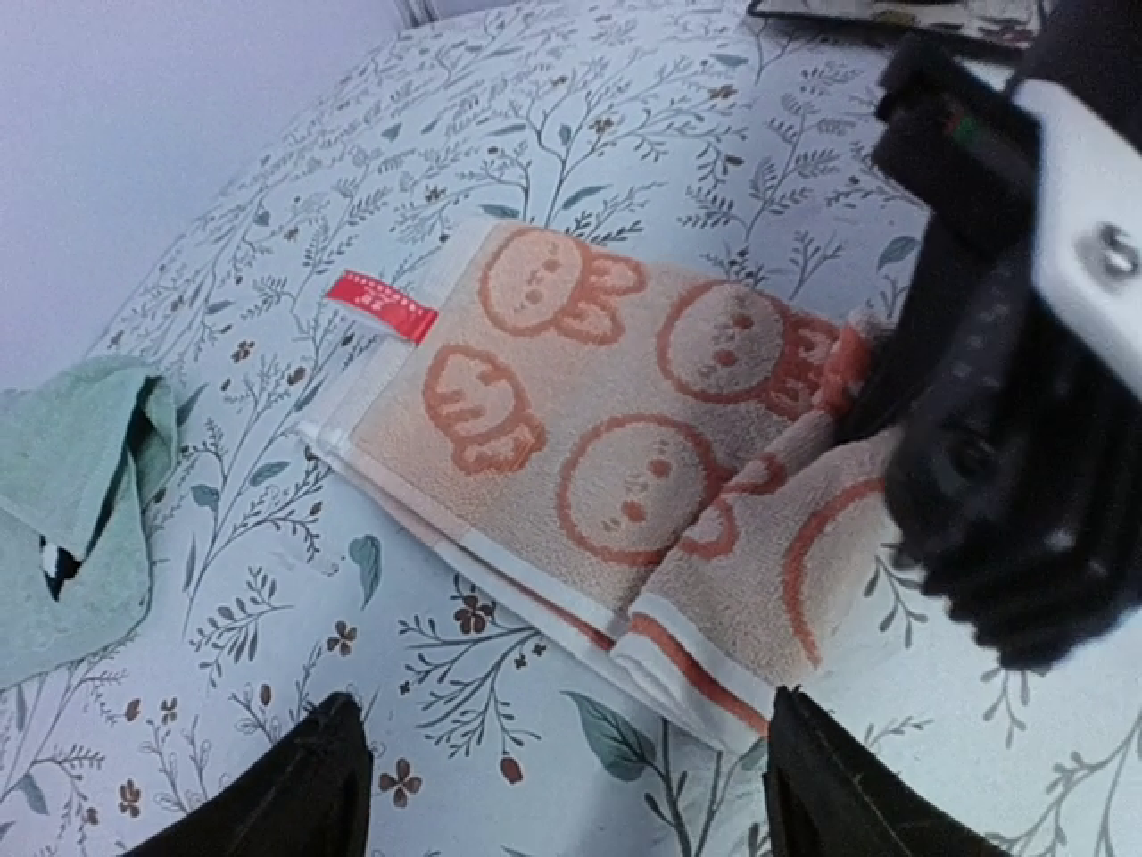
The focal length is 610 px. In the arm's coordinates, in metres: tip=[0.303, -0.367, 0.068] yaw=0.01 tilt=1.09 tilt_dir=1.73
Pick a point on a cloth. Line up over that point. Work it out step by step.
Cloth: pixel (298, 804)
Spot straight below the gripper: (636, 752)
Error right in the image ≈ -0.030 m
Error up in the image ≈ -0.017 m
Image right, in the arm's axes = (cos(yaw), sin(yaw)) = (cos(0.01), sin(0.01)) = (1.000, 0.010)
Image up, in the arm's axes = (-sin(yaw), cos(yaw)) = (-0.010, 1.000)
Move = error right × image right + error up × image up = -0.030 × (1.000, 0.010) + (-0.017) × (-0.010, 1.000) = (-0.030, -0.017) m
Target = tip + move = (0.303, -0.367) + (-0.030, -0.017) = (0.273, -0.384) m
Distance to move = √((-0.030)² + (-0.017)²) = 0.034 m
Already lined up (within 0.02 m)? 0.034 ≥ 0.02, so no
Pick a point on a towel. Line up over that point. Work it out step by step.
Towel: pixel (604, 429)
Spot straight below the gripper: (636, 752)
Error right in the image ≈ -0.003 m
Error up in the image ≈ 0.096 m
Image right, in the arm's axes = (cos(yaw), sin(yaw)) = (cos(0.01), sin(0.01)) = (1.000, 0.010)
Image up, in the arm's axes = (-sin(yaw), cos(yaw)) = (-0.010, 1.000)
Move = error right × image right + error up × image up = -0.003 × (1.000, 0.010) + 0.096 × (-0.010, 1.000) = (-0.004, 0.096) m
Target = tip + move = (0.303, -0.367) + (-0.004, 0.096) = (0.299, -0.271) m
Distance to move = √((-0.004)² + 0.096²) = 0.096 m
Already lined up (within 0.02 m)? 0.096 ≥ 0.02, so no
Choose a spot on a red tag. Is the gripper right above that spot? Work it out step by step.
Red tag: pixel (363, 293)
Spot straight below the gripper: (636, 752)
Error right in the image ≈ -0.100 m
Error up in the image ≈ 0.174 m
Image right, in the arm's axes = (cos(yaw), sin(yaw)) = (cos(0.01), sin(0.01)) = (1.000, 0.010)
Image up, in the arm's axes = (-sin(yaw), cos(yaw)) = (-0.010, 1.000)
Move = error right × image right + error up × image up = -0.100 × (1.000, 0.010) + 0.174 × (-0.010, 1.000) = (-0.102, 0.173) m
Target = tip + move = (0.303, -0.367) + (-0.102, 0.173) = (0.201, -0.194) m
Distance to move = √((-0.102)² + 0.173²) = 0.201 m
Lined up (within 0.02 m)? 0.201 ≥ 0.02, so no
